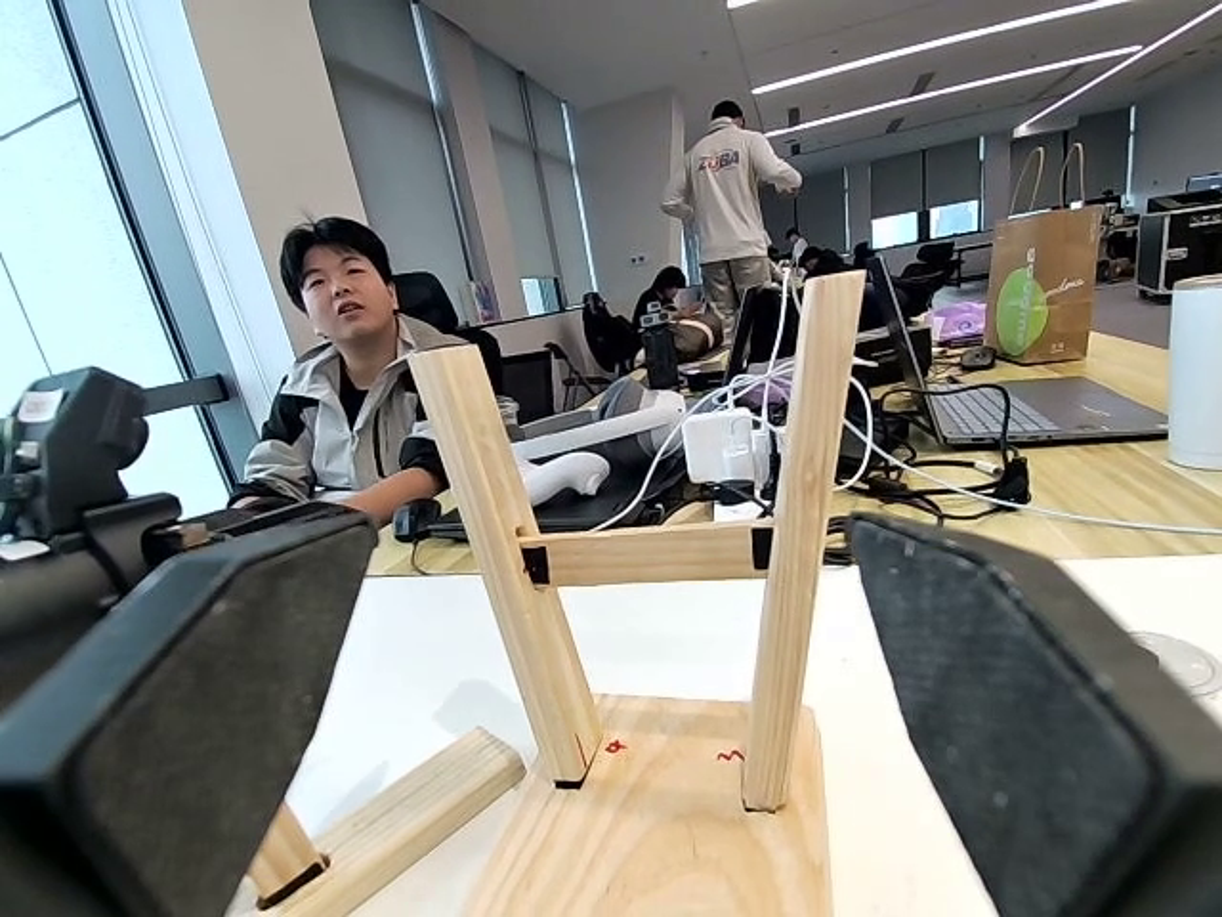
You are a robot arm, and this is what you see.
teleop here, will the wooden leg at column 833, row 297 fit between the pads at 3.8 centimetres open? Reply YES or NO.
YES
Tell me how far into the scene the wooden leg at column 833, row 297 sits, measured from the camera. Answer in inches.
7.9 inches
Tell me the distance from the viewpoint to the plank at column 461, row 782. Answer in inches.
11.6 inches
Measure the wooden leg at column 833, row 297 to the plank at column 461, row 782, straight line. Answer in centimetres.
27.9 centimetres
